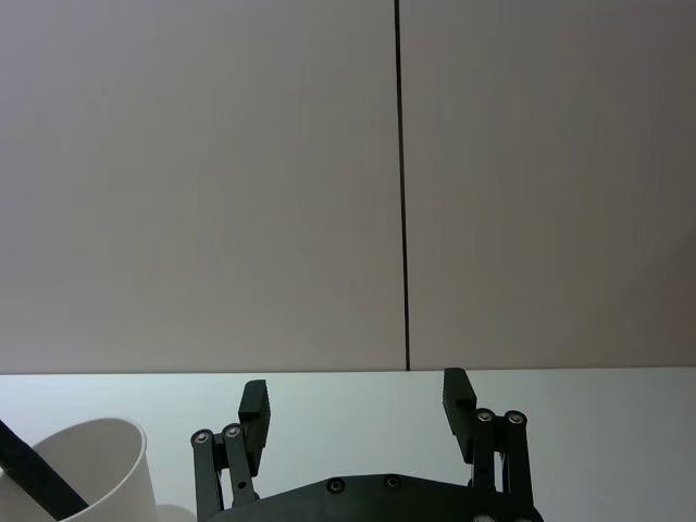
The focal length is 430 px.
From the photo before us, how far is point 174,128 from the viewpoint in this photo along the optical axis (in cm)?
42.7

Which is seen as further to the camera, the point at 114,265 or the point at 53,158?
the point at 114,265

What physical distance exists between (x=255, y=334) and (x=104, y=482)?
0.736 feet

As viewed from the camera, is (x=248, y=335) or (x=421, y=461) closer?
(x=421, y=461)

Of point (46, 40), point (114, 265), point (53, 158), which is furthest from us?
point (114, 265)

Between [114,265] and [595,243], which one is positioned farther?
[114,265]

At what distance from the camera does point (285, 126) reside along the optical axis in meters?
0.414

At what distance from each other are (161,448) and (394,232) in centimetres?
32.8

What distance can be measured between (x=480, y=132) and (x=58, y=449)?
42.4 centimetres

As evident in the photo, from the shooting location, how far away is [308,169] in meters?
0.428

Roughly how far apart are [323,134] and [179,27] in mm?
161

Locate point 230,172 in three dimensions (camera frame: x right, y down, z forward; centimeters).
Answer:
(-11.9, -9.1, 43.9)

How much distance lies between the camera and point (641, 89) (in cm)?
36.6

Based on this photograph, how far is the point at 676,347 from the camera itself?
0.458 metres

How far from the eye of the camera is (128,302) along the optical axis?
518 millimetres

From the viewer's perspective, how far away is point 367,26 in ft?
1.220

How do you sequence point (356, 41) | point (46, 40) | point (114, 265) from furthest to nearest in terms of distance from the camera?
point (114, 265), point (46, 40), point (356, 41)

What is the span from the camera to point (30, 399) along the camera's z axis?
529 mm

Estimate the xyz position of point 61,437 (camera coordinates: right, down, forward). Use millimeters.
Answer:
(-201, 125, 300)

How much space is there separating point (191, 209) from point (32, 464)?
270mm

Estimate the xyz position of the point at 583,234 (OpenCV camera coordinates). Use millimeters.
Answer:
(235, -27, 422)

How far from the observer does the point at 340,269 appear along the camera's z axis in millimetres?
468

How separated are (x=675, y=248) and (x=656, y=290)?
0.156ft
